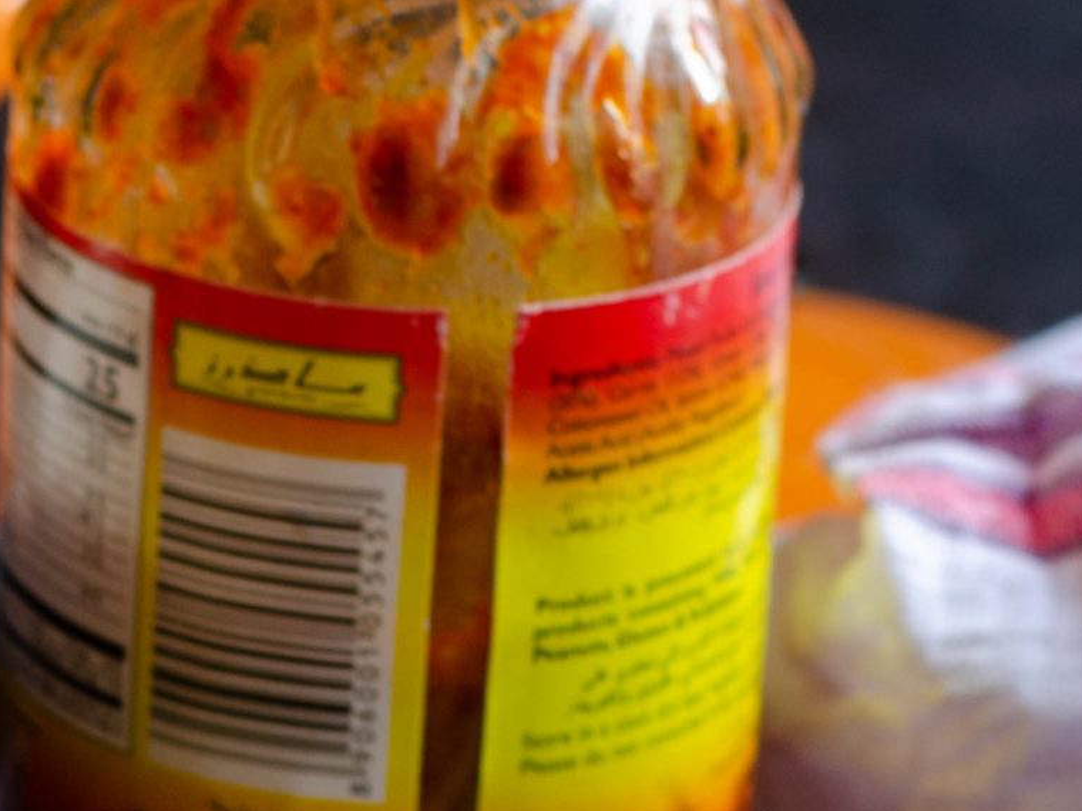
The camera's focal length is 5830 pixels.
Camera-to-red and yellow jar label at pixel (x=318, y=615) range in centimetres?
About 55.7 cm.
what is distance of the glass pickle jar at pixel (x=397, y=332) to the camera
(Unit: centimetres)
About 54.1 cm.
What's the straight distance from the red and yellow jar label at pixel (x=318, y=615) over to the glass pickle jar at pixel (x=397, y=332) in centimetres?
About 3.0 cm.
